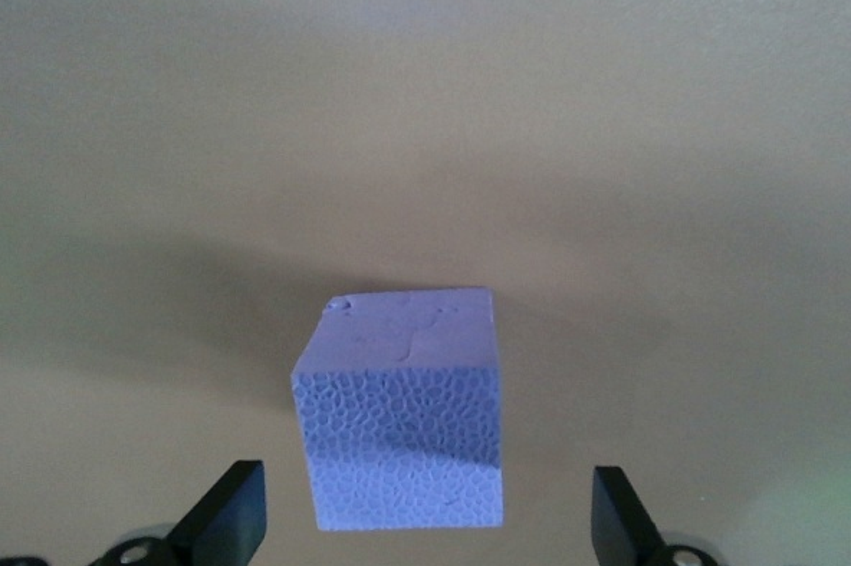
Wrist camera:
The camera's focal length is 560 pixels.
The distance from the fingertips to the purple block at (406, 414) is 1.2 inches.
